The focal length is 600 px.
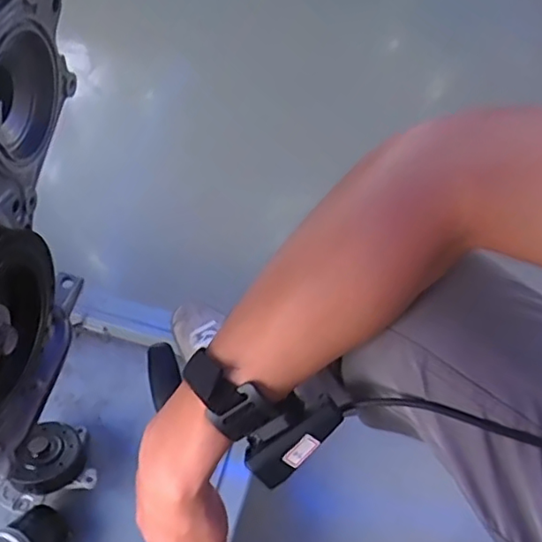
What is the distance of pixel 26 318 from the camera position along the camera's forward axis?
1.430 ft

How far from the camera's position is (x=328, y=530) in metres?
0.864

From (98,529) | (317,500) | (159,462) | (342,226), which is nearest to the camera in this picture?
(342,226)

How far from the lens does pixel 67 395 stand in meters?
0.889

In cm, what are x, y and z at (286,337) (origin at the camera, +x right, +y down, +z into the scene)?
(0.8, 3.8, 33.2)

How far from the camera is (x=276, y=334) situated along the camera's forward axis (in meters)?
0.333

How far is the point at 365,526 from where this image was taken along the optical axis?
2.841 feet

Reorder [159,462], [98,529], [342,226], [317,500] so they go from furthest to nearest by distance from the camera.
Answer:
1. [317,500]
2. [98,529]
3. [159,462]
4. [342,226]

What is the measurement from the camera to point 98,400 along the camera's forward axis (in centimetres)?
88.5

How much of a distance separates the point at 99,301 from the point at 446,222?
73.1 centimetres

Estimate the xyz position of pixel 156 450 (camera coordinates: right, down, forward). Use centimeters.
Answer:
(-7.3, 11.4, 36.6)

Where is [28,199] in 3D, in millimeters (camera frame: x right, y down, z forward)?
(-182, -52, 454)

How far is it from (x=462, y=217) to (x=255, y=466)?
19.3 cm

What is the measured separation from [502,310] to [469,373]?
0.144 ft

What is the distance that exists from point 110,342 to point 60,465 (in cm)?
24.9

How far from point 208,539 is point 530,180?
287mm

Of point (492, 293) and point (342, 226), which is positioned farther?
point (492, 293)

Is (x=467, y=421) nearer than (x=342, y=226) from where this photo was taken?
No

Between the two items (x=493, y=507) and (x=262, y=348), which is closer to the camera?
(x=262, y=348)

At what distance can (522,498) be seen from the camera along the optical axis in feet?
1.261

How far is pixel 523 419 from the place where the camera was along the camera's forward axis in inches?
14.35

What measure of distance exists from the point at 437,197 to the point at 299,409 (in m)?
0.159

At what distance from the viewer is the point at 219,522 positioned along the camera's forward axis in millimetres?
392
